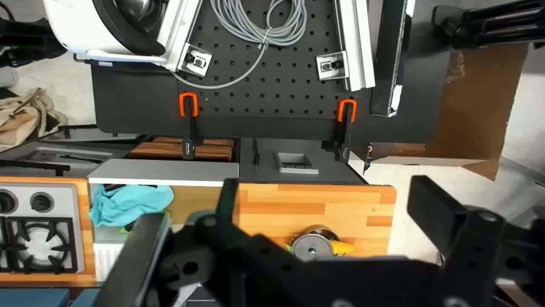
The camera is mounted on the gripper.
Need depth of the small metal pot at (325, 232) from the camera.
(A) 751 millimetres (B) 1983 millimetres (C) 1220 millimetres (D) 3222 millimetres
A
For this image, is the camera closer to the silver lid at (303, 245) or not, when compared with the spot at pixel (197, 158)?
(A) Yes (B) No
A
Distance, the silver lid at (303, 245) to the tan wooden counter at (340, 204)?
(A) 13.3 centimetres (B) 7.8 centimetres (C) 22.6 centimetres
A
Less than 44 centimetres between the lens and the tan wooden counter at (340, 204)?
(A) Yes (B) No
B
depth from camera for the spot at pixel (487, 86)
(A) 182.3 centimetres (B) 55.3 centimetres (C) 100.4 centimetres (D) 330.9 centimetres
C
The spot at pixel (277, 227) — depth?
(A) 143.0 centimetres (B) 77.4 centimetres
B
